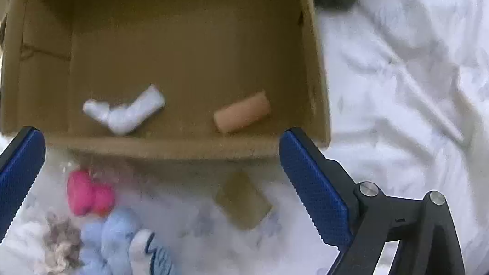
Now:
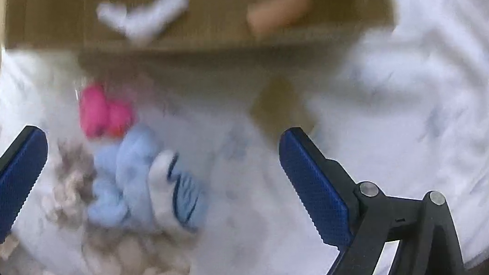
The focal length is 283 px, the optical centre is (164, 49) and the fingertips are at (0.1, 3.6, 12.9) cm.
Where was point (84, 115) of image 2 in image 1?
[71, 196]
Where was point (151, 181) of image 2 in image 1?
[131, 253]
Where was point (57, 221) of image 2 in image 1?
out of view
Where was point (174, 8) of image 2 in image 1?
[152, 105]
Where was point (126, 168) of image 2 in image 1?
[110, 243]
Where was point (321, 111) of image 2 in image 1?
[276, 196]
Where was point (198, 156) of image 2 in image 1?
[171, 233]
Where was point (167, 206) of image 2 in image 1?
[146, 273]
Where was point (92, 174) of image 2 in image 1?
[78, 244]
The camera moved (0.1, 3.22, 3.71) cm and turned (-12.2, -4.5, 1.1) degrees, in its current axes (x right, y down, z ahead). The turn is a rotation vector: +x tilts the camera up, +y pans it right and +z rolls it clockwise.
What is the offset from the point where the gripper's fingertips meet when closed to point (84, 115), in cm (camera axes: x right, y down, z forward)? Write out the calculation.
In image 1: (71, 196)
Lens distortion: too large to triangulate
Depth by eye ≈ 21.9 cm
Right of the camera ≈ -6.5 cm
Down from the camera ≈ 5.3 cm
From the fingertips = (right, down, depth) - fingertips = (-6.5, 5.3, 21.9) - (0.1, 3.6, 12.9) = (-6.6, 1.7, 9.0) cm
Between the fingers? no
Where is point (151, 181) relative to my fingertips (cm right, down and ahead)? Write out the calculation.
In image 1: (131, 253)
Lens distortion: too large to triangulate
Depth by eye ≈ 17.2 cm
Right of the camera ≈ -0.9 cm
Down from the camera ≈ 8.7 cm
From the fingertips = (right, down, depth) - fingertips = (-0.9, 8.7, 17.2) - (0.1, 3.6, 12.9) = (-1.0, 5.1, 4.3) cm
Between the fingers? no
